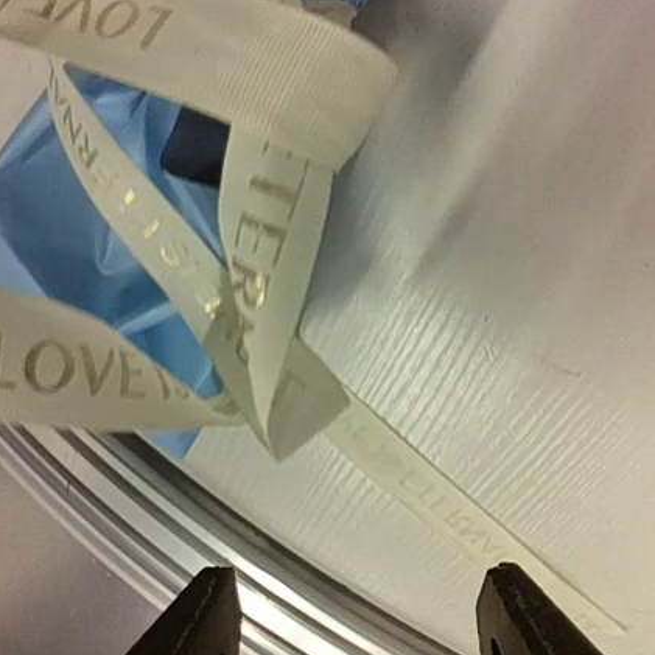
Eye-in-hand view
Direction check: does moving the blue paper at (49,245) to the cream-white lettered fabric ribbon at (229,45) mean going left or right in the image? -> right
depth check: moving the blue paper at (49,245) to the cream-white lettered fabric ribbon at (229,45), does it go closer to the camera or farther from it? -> closer
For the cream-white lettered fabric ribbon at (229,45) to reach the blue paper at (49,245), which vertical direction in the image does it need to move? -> down
